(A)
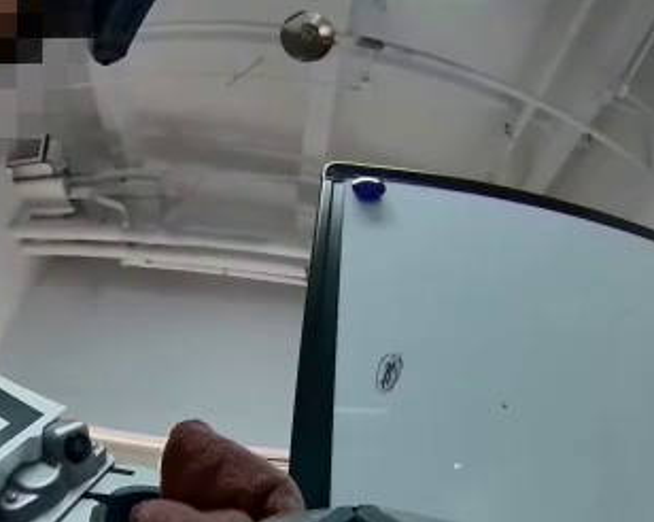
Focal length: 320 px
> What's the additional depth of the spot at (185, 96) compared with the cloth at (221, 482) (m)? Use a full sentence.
Measured from the camera, the spot at (185, 96) sits behind the cloth at (221, 482) by 2.028 meters.
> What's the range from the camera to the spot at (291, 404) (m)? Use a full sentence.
The photo places the spot at (291, 404) at a depth of 1.713 meters.
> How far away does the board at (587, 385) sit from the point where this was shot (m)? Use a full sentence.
In camera coordinates, the board at (587, 385) has a depth of 0.167 meters.
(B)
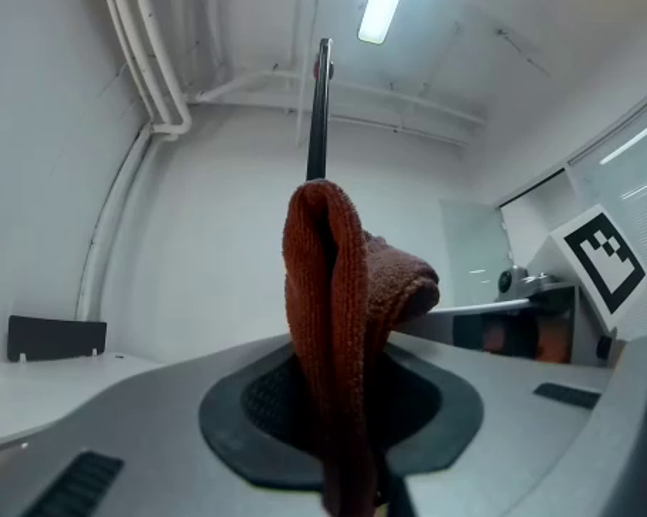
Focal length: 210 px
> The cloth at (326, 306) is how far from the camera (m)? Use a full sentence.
The cloth at (326, 306) is at a depth of 0.074 meters.
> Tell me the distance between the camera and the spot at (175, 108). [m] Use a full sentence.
Looking through the camera, the spot at (175, 108) is about 1.423 meters away.
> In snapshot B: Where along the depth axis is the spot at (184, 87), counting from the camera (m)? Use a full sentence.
The estimated depth of the spot at (184, 87) from the camera is 1.529 meters.
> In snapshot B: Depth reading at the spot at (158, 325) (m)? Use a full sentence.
From the lens, the spot at (158, 325) is about 1.577 meters away.
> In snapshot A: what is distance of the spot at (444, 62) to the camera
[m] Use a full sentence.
The estimated depth of the spot at (444, 62) from the camera is 1.279 meters.
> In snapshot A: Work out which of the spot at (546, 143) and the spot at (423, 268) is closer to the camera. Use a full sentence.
Of the two, the spot at (546, 143) and the spot at (423, 268), the one nearest the camera is the spot at (423, 268).
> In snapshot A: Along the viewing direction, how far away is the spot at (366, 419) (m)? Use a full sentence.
In camera coordinates, the spot at (366, 419) has a depth of 0.154 meters.
